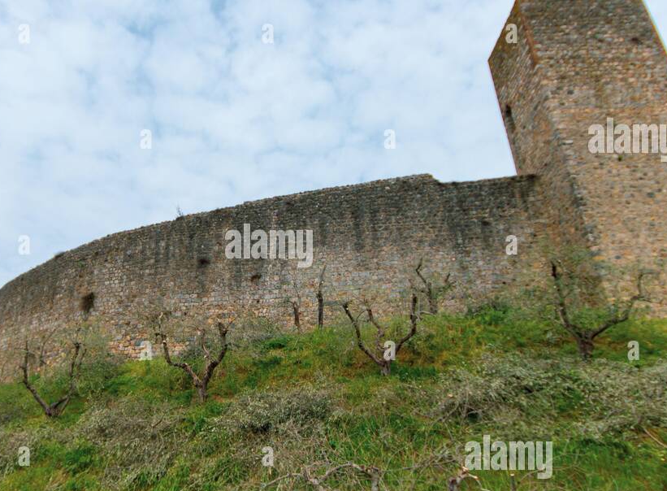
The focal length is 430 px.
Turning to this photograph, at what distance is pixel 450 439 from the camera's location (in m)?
6.29

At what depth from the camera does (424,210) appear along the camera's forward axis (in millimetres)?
14104

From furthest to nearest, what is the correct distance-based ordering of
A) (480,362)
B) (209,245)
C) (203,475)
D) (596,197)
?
(209,245)
(596,197)
(480,362)
(203,475)

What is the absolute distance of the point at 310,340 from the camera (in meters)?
11.2

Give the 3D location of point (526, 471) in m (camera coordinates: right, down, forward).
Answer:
(2.34, 2.81, 5.50)

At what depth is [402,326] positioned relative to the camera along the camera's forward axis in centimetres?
1075

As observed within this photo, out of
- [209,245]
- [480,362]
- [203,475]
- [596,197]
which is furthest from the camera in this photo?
[209,245]

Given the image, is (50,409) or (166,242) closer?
(50,409)

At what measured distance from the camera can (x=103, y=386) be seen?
1059cm

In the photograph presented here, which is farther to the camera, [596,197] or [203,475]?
[596,197]

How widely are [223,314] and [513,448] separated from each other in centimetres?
966

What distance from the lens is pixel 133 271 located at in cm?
1457

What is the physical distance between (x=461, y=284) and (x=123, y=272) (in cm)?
1137

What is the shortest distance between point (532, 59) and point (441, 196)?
4489mm

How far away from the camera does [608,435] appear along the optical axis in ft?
20.0

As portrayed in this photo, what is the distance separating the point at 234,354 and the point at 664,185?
1171cm

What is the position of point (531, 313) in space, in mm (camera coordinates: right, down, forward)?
(4589, 1683, 10936)

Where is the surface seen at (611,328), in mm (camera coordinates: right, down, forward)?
(5877, 1858, 10186)

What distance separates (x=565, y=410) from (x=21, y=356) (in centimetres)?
1670

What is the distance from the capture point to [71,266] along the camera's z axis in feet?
51.0

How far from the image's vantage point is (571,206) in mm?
12425

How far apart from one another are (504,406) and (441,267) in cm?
658

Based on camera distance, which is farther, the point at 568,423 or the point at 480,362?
the point at 480,362
